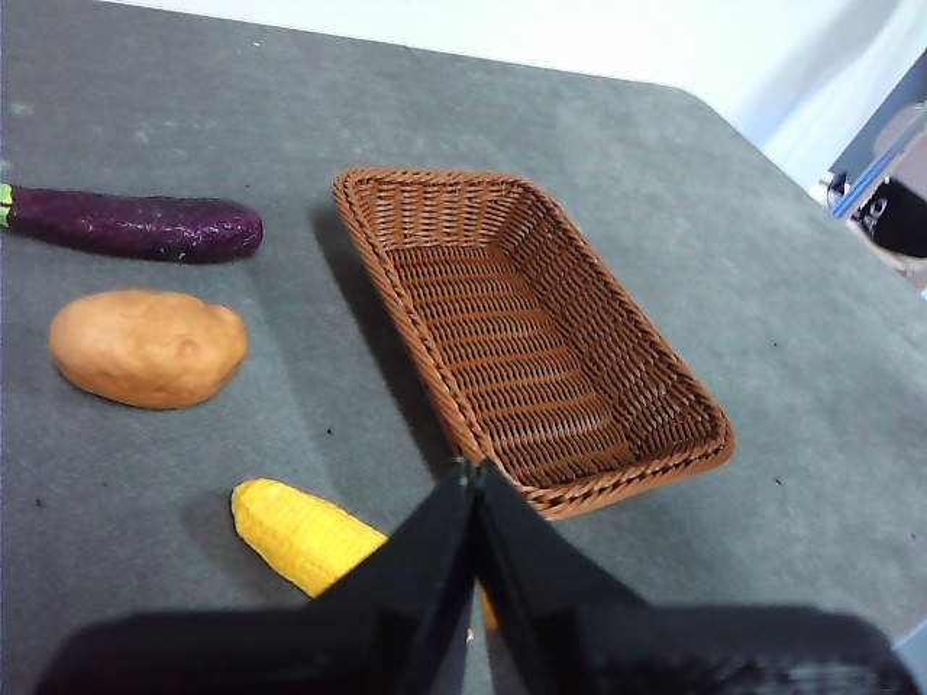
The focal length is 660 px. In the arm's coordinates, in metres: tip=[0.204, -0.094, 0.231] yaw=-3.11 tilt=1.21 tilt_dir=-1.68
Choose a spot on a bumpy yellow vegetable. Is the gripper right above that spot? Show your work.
Bumpy yellow vegetable: at (304, 535)
Where the gripper would land: below the image
Error right in the image ≈ -0.018 m
Error up in the image ≈ 0.097 m
Image right, in the arm's axes = (cos(yaw), sin(yaw)) = (cos(-3.11), sin(-3.11)) = (-1.000, -0.032)
Image up, in the arm's axes = (-sin(yaw), cos(yaw)) = (0.032, -1.000)
Move = error right × image right + error up × image up = -0.018 × (-1.000, -0.032) + 0.097 × (0.032, -1.000) = (0.021, -0.096) m
New position = tip + move = (0.204, -0.094) + (0.021, -0.096) = (0.225, -0.190) m
Length of the move = √(0.021² + (-0.096)²) = 0.098 m
Lined up (within 0.02 m)? 0.098 ≥ 0.02, so no
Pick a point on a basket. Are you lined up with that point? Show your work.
Basket: at (555, 382)
Where the gripper would land: below the image
Error right in the image ≈ 0.140 m
Error up in the image ≈ 0.270 m
Image right, in the arm's axes = (cos(yaw), sin(yaw)) = (cos(-3.11), sin(-3.11)) = (-1.000, -0.032)
Image up, in the arm's axes = (-sin(yaw), cos(yaw)) = (0.032, -1.000)
Move = error right × image right + error up × image up = 0.140 × (-1.000, -0.032) + 0.270 × (0.032, -1.000) = (-0.131, -0.274) m
New position = tip + move = (0.204, -0.094) + (-0.131, -0.274) = (0.073, -0.368) m
Length of the move = √((-0.131)² + (-0.274)²) = 0.304 m
Lined up (within 0.02 m)? 0.304 ≥ 0.02, so no
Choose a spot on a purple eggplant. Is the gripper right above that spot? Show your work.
Purple eggplant: at (191, 230)
Where the gripper would land: below the image
Error right in the image ≈ -0.127 m
Error up in the image ≈ 0.294 m
Image right, in the arm's axes = (cos(yaw), sin(yaw)) = (cos(-3.11), sin(-3.11)) = (-1.000, -0.032)
Image up, in the arm's axes = (-sin(yaw), cos(yaw)) = (0.032, -1.000)
Move = error right × image right + error up × image up = -0.127 × (-1.000, -0.032) + 0.294 × (0.032, -1.000) = (0.136, -0.290) m
New position = tip + move = (0.204, -0.094) + (0.136, -0.290) = (0.340, -0.384) m
Length of the move = √(0.136² + (-0.290)²) = 0.320 m
Lined up (within 0.02 m)? 0.320 ≥ 0.02, so no
